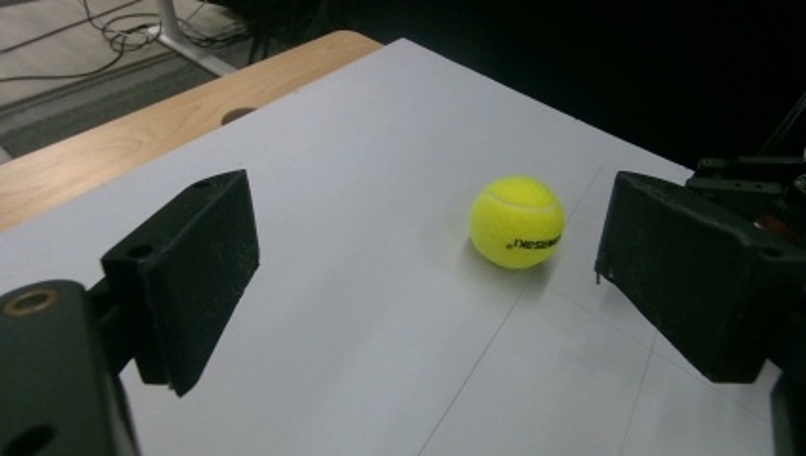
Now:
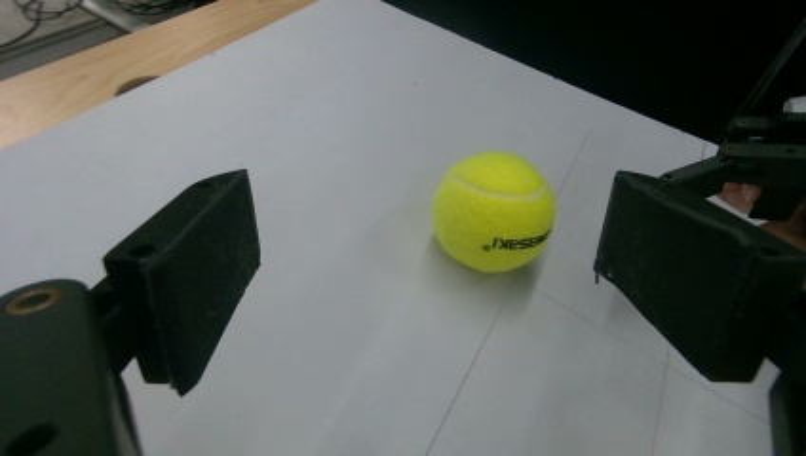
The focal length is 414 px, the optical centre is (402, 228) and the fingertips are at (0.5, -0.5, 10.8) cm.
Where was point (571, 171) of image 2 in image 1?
[584, 196]
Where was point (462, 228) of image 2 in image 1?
[491, 232]
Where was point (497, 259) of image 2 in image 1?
[517, 256]
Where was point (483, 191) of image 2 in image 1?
[508, 204]
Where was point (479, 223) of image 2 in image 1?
[505, 227]
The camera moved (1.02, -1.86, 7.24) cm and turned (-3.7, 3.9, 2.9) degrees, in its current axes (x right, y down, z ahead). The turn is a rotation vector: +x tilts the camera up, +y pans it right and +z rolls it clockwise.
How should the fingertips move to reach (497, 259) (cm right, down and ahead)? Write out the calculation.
Same point in image 1: (517, 256)
Lens distortion: small
Corrected for the turn = (517, 256) rotated by (3.7, -3.9, -2.9) degrees = (488, 224)
Shift in y = 224 - 259 = -35 px
Pixels from centre = 224 - 228 = -4 px
Depth = (focal length × move down - pixels from centre × move ahead) / shift = (414 × (-1.86) - (-4) × 7.24) / (-35) = (-770.04 - (-28.96)) / (-35) = -741.08 / (-35) = 21.2 cm
Right of the camera = (x - centre x) × depth / focal length = (497 - 402) × 21.2 / 414 = 4.9 cm
Down from the camera = (y - centre y) × depth / focal length = (259 - 228) × 21.2 / 414 = 1.6 cm
Offset = (right, down, depth) - fingertips = (4.9, 1.6, 21.2) - (0.5, -0.5, 10.8) = (4.4, 2.1, 10.4) cm
Is that point where the fingertips would close? no
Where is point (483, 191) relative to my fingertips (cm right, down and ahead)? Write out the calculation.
Same point in image 1: (508, 204)
Lens distortion: small
Corrected for the turn = (508, 204) rotated by (3.7, -3.9, -2.9) degrees = (477, 173)
Shift in y = 173 - 191 = -18 px
Pixels from centre = 173 - 228 = -55 px
Depth = (focal length × move down - pixels from centre × move ahead) / shift = (414 × (-1.86) - (-55) × 7.24) / (-18) = (-770.04 - (-398.2)) / (-18) = -371.84 / (-18) = 20.7 cm
Right of the camera = (x - centre x) × depth / focal length = (483 - 402) × 20.7 / 414 = 4.0 cm
Down from the camera = (y - centre y) × depth / focal length = (191 - 228) × 20.7 / 414 = -1.8 cm
Offset = (right, down, depth) - fingertips = (4.0, -1.8, 20.7) - (0.5, -0.5, 10.8) = (3.5, -1.3, 9.9) cm
Is that point where the fingertips would close? no
